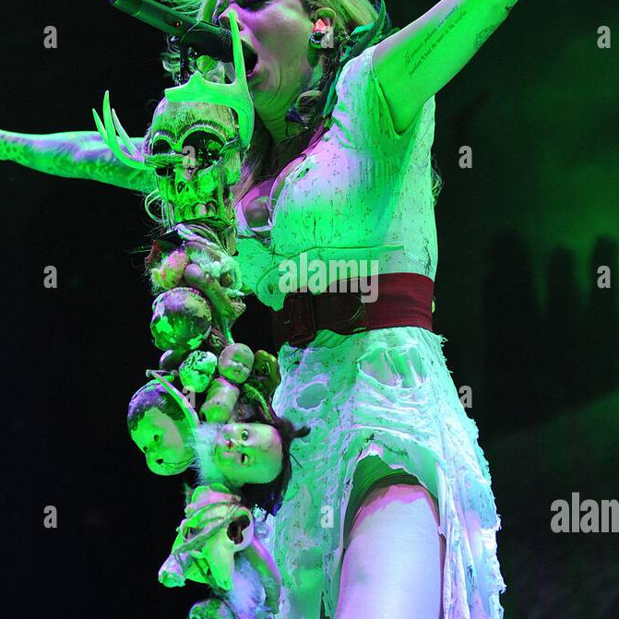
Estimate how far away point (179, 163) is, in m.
1.916
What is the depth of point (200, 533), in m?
1.754
